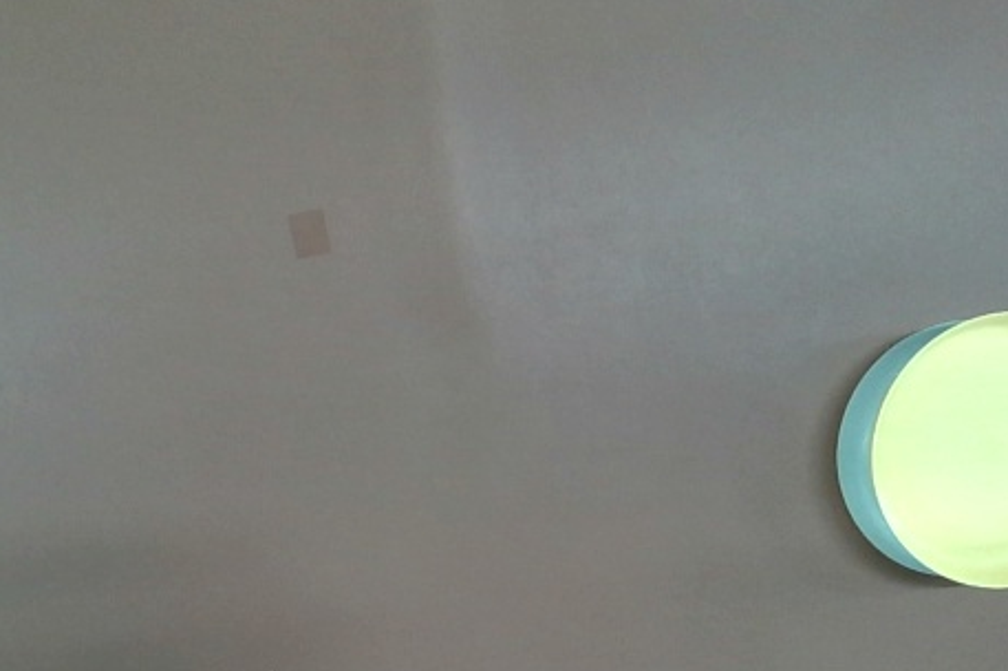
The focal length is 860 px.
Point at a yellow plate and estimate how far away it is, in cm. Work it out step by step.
Location: (982, 438)
Edges: (981, 316), (981, 586)
Apparent size = 586 − 316 = 270 px
Physical size ≈ 18.4 cm
Depth = focal length × physical size / apparent size = 860 × 18.4 / 270 = 58.6 cm
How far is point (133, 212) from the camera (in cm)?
57.2
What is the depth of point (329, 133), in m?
0.568
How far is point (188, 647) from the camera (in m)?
0.605
